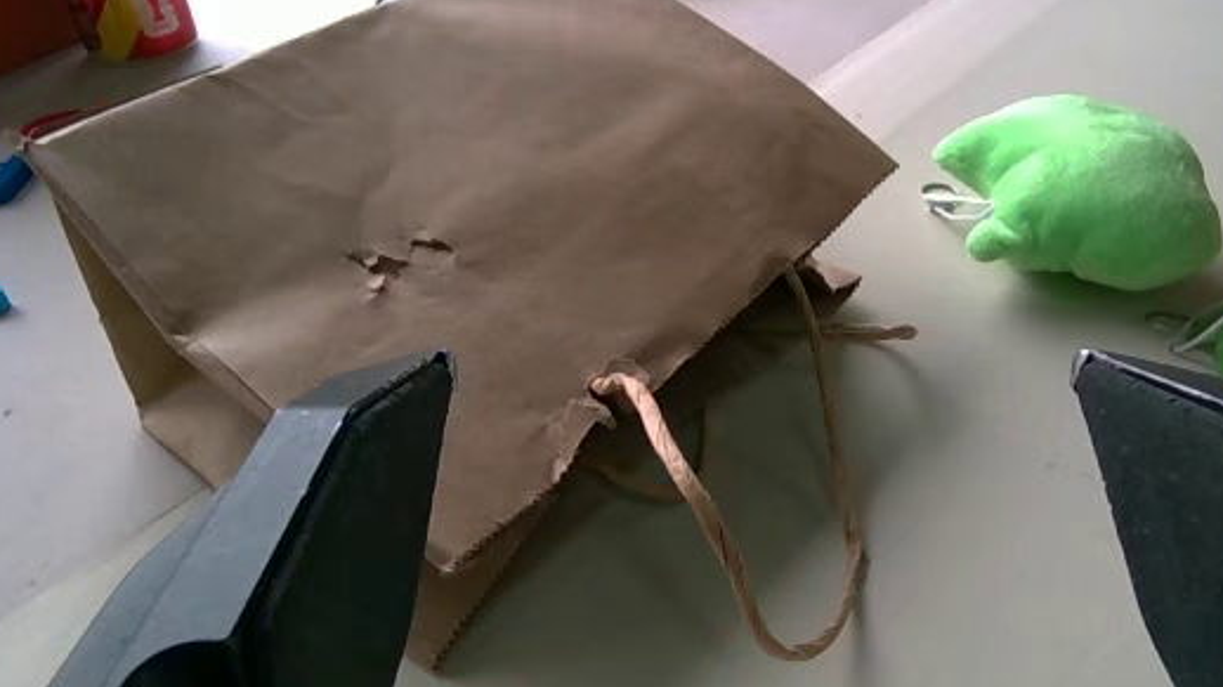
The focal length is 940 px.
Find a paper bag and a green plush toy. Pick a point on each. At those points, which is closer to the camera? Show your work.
Paper bag: pixel (527, 168), depth ≈ 27.6 cm
Green plush toy: pixel (1094, 190), depth ≈ 31.7 cm
Comparison: 27.6 < 31.7
Closer: paper bag
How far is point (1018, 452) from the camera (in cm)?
27.5
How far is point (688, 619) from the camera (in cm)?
23.6
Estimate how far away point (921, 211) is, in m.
0.382
